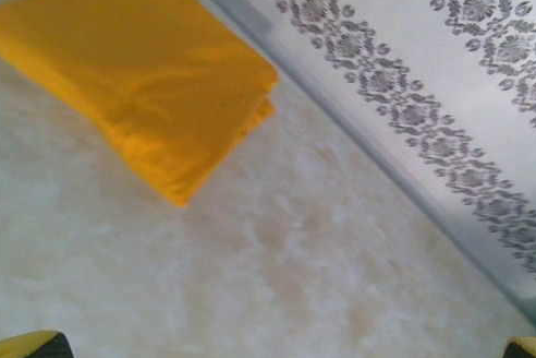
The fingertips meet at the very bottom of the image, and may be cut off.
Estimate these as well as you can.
Operator: which direction should the robot hand go, and how much, to face the folded orange shirt near [125, 76] straight on
Measure in inches. Digits only. Positive means right and up.
Robot: [-5.2, 0.3]
Operator: how far forward along the gripper's axis is the folded orange shirt near [125, 76] relative to the finger tips
Measure in inches. Digits only.
Robot: 11.5
